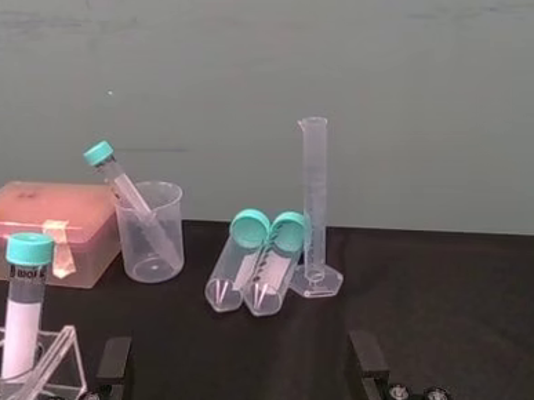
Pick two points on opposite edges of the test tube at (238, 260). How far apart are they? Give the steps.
Actual size ≈ 2.9 cm
Edges: (221, 254), (254, 267)
Size in the image = √((254 - 221)² + (267 - 254)²) = 35 px
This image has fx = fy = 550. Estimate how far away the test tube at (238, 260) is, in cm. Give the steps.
Distance from the camera = focal length · actual size / size in the image = 550 · 2.9 / 35 = 45.6 cm
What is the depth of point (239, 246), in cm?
46.4
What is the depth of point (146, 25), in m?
0.759
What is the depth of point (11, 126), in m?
0.878
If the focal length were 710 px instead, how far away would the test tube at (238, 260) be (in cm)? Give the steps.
Distance from the camera = focal length · actual size / size in the image = 710 · 2.9 / 35 = 58.8 cm
